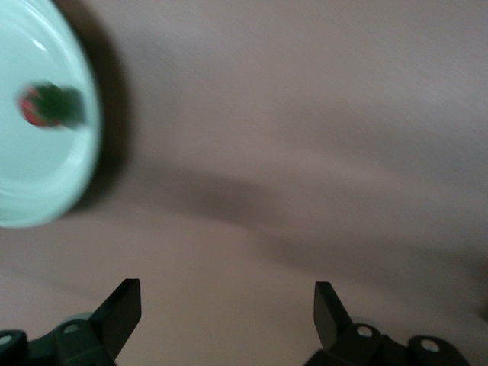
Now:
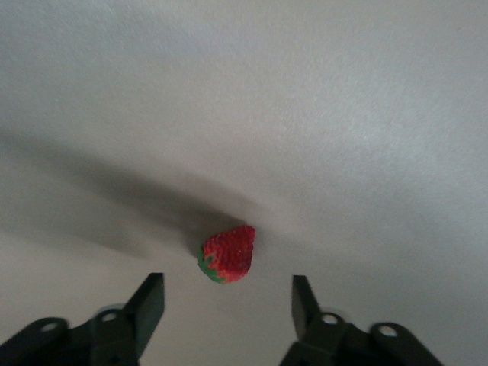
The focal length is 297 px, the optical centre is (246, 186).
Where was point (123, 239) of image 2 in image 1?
[405, 317]
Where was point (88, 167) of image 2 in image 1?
[382, 271]
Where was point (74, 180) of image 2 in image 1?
[370, 281]
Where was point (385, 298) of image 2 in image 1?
out of view
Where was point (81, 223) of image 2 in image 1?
[373, 308]
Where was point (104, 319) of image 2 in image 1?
on the gripper
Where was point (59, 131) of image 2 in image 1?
[363, 252]
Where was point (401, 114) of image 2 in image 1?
out of view
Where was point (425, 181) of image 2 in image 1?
out of view
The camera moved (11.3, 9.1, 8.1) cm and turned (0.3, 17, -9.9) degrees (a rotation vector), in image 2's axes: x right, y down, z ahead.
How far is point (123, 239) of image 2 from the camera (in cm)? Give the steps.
In image 1: (405, 317)
Lens distortion: small
Without the rotation = (405, 317) rotated by (-0.3, -17, 9.9) degrees = (283, 323)
Shift in x = 283 - 123 = 160 px
Pixels from centre = 283 - 246 = 37 px
Depth = (focal length * move right - pixels from centre * move ahead) / shift = (297 * 11.3 - 37 * 8.1) / 160 = (3356.1 - 299.7) / 160 = 3056.4 / 160 = 19.1 cm
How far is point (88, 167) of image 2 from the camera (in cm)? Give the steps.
In image 1: (382, 271)
Lens distortion: small
Without the rotation = (382, 271) rotated by (-0.3, -17, 9.9) degrees = (271, 279)
Shift in x = 271 - 88 = 183 px
Pixels from centre = 271 - 246 = 25 px
Depth = (focal length * move right - pixels from centre * move ahead) / shift = (297 * 11.3 - 25 * 8.1) / 183 = (3356.1 - 202.5) / 183 = 3153.6 / 183 = 17.2 cm
